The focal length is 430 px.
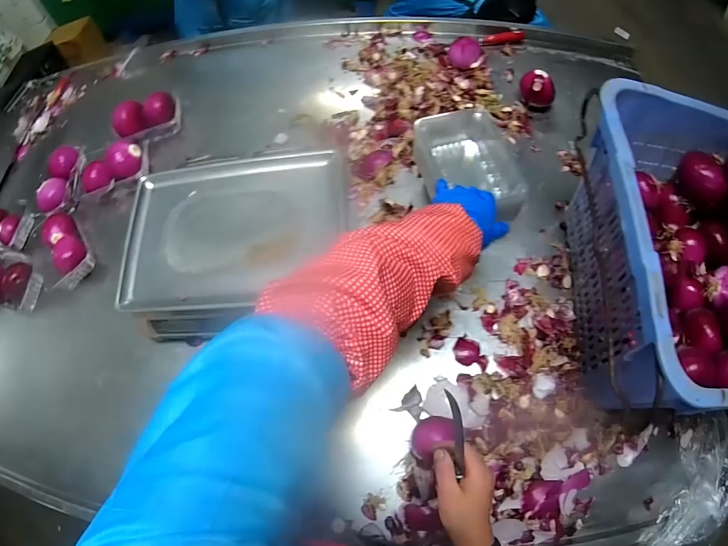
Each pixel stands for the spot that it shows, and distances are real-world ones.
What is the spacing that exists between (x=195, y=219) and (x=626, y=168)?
23.04 inches

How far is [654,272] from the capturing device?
0.351 metres

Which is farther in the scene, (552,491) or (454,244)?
(552,491)

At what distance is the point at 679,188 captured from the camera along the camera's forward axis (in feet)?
1.738

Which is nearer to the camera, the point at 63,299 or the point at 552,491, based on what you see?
the point at 552,491

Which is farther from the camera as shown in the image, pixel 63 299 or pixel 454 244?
pixel 63 299

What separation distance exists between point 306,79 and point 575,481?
2.914ft

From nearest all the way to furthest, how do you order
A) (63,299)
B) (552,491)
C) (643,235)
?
(643,235), (552,491), (63,299)

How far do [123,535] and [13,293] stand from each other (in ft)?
2.548

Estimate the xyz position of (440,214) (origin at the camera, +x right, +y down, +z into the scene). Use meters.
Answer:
(0.079, -0.060, 0.428)

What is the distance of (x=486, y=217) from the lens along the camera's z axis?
1.681ft

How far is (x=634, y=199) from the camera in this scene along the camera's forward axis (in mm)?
388

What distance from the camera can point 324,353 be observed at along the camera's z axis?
300 millimetres

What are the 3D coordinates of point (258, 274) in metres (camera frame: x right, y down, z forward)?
(-0.141, 0.001, 0.560)

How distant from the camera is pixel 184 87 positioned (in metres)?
0.894

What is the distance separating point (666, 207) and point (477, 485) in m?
0.531

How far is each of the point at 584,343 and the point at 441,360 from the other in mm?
221

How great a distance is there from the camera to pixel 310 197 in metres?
0.598

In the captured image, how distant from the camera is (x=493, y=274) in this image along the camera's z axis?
66.6 cm

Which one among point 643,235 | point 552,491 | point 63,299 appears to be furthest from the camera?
point 63,299

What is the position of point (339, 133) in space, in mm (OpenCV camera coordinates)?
(-41, -257, 752)

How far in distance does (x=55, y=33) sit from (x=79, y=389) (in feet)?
7.344

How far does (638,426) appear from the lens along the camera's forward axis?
1.739 ft
